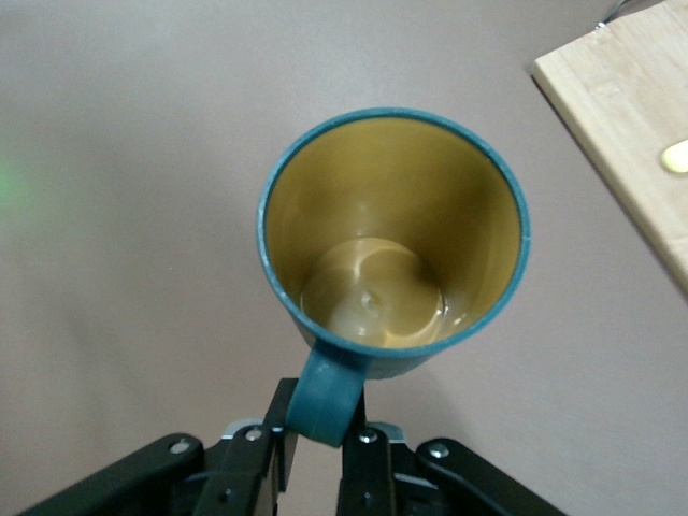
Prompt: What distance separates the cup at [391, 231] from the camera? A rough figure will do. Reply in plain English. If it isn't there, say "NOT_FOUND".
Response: The depth is 18 centimetres.

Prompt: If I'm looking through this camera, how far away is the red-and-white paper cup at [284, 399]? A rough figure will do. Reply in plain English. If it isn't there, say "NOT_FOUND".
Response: NOT_FOUND

